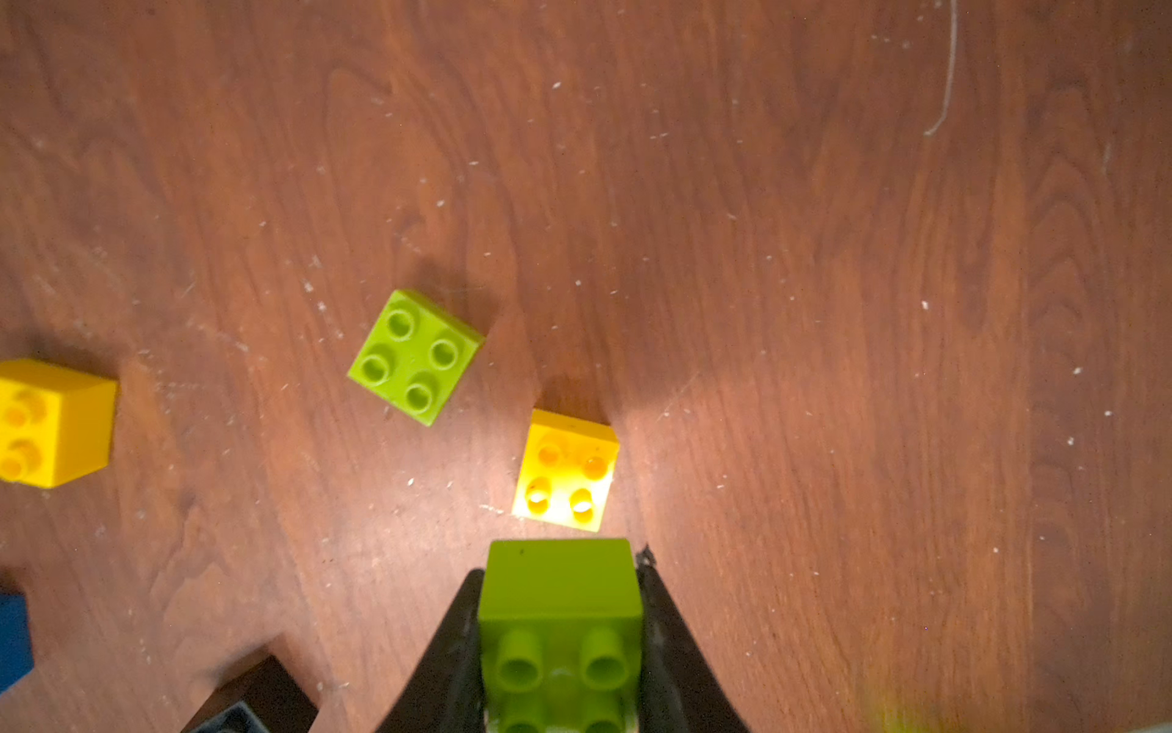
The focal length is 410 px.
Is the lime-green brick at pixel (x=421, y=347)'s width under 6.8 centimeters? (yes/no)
yes

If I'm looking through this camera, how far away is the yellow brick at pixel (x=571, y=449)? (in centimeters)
14.1

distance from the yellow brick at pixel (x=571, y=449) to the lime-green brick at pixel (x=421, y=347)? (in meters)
0.059

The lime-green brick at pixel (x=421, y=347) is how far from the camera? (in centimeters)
13.4

